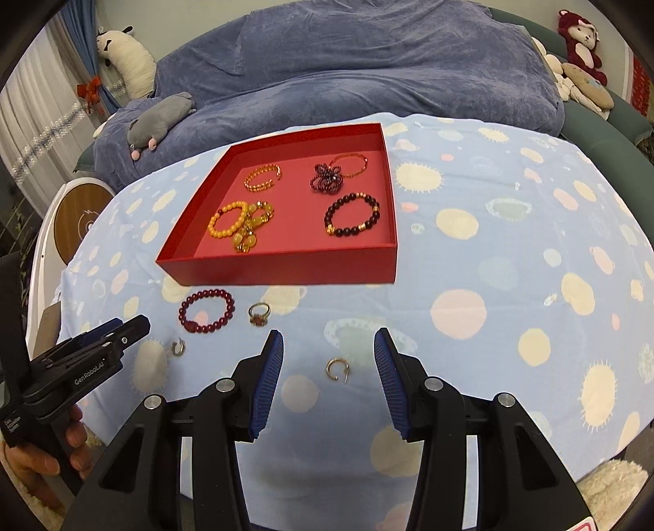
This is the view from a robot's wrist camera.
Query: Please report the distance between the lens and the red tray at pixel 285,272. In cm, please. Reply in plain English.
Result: The red tray at pixel 285,272 appears at a camera distance of 21.4 centimetres.
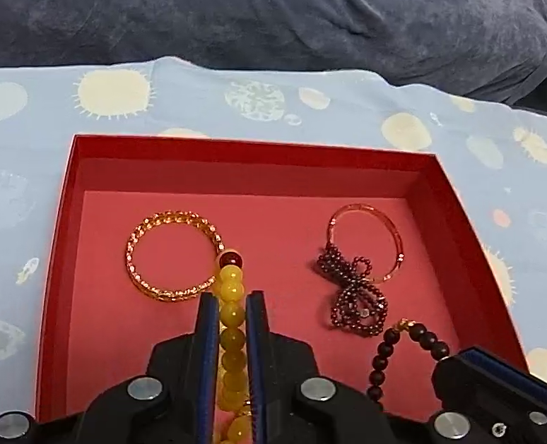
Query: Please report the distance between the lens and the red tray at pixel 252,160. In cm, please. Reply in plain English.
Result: The red tray at pixel 252,160 appears at a camera distance of 26.4 centimetres.
